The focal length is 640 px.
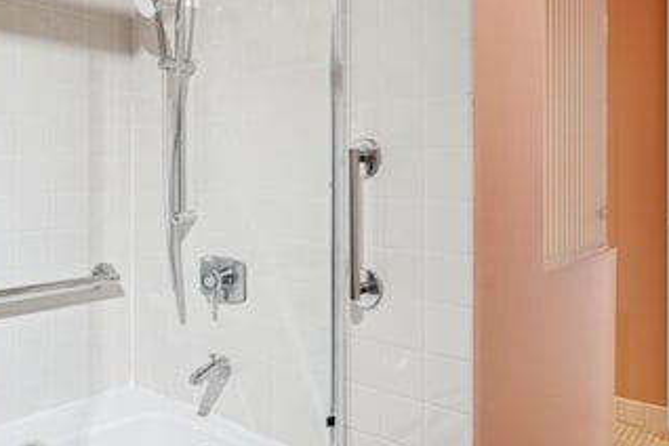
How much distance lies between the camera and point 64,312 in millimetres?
1902

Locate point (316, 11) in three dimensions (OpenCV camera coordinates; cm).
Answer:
(-5, -52, 154)

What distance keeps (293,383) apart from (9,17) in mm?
1272

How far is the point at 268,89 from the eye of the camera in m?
1.68

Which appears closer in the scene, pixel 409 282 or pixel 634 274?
pixel 409 282

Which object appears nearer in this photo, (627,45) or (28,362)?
(28,362)

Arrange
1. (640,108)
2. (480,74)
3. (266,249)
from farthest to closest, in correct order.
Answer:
(640,108), (266,249), (480,74)

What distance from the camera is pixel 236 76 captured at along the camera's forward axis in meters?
1.74

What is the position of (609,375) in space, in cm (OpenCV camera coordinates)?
(97, 54, 245)

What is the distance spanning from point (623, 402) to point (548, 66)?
198cm

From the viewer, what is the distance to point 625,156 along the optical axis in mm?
3098

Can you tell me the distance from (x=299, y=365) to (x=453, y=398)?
16.3 inches

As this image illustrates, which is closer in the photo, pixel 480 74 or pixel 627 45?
pixel 480 74

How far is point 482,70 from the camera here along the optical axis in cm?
138

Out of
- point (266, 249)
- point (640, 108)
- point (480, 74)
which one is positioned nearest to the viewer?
point (480, 74)

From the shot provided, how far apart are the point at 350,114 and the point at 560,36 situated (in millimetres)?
886

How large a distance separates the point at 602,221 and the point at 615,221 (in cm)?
63

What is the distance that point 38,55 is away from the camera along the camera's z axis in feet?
5.78

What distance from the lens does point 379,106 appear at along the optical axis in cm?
147

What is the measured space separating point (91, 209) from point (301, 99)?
81 cm

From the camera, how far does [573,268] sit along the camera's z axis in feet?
6.67

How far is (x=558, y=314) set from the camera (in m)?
1.92

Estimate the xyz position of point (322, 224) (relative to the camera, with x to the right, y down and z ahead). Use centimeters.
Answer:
(-3, 0, 160)
